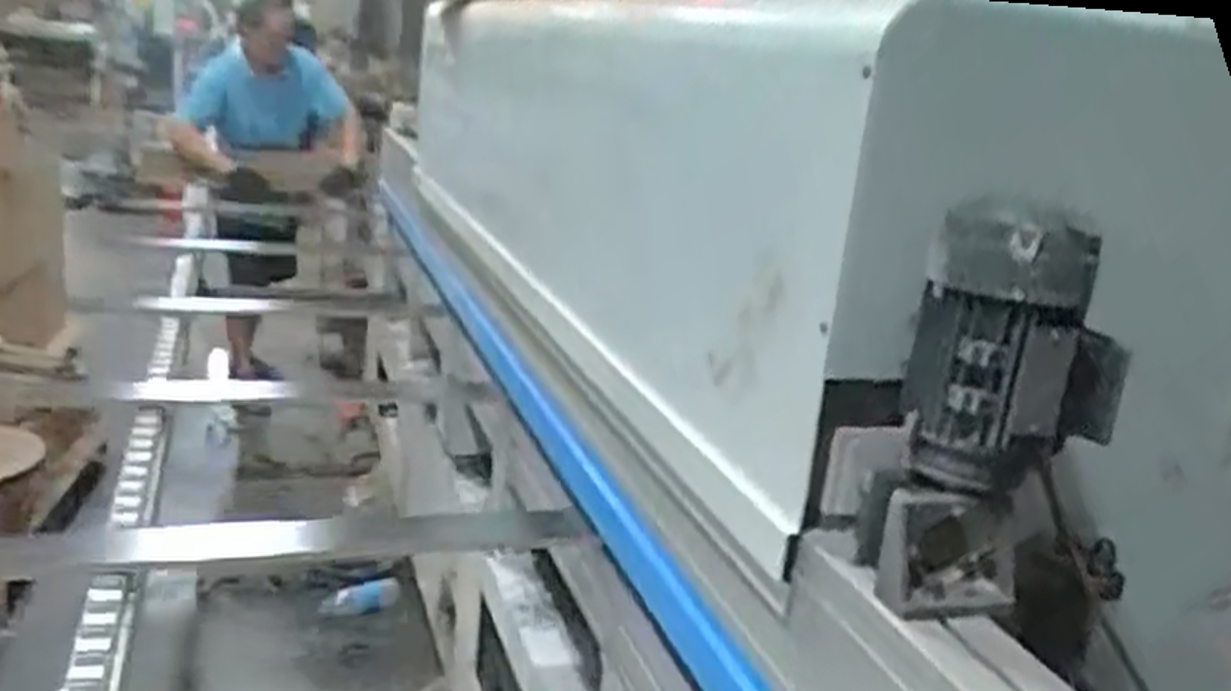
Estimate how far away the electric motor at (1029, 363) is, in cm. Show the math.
Opposite edges: (1007, 197), (1007, 492)
Real span ≈ 21.4 cm
Span in pixels = 492 - 197 = 295 px
Focal length ≈ 1100 px
Distance from the camera = focal length · real span / span in pixels = 1100 · 21.4 / 295 = 79.8 cm
